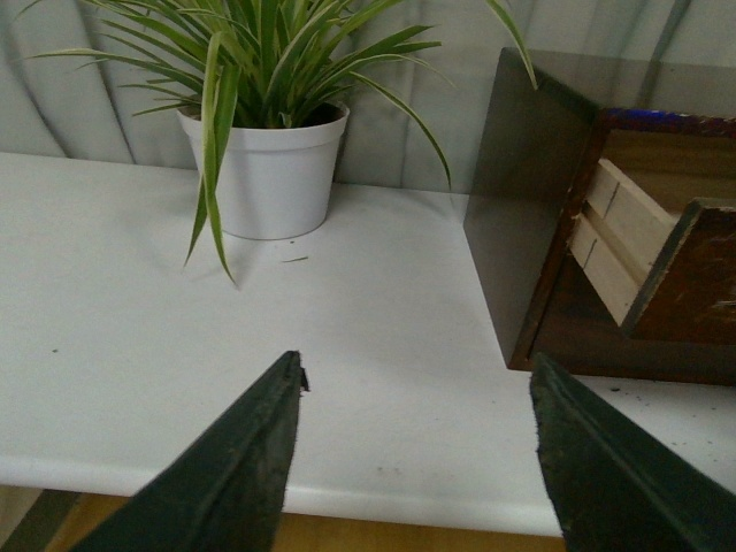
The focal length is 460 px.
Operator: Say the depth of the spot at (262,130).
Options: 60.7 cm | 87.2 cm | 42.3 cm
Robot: 42.3 cm
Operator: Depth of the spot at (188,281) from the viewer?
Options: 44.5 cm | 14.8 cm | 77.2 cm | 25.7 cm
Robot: 44.5 cm
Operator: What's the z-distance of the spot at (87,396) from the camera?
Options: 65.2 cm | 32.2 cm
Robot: 32.2 cm
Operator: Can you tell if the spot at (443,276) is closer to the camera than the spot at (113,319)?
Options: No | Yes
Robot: No
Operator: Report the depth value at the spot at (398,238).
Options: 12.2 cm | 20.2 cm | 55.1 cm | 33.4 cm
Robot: 55.1 cm
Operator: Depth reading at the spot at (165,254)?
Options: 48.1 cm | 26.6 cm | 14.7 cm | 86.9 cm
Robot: 48.1 cm
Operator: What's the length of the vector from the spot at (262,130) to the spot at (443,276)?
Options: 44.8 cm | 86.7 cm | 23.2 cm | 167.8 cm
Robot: 23.2 cm
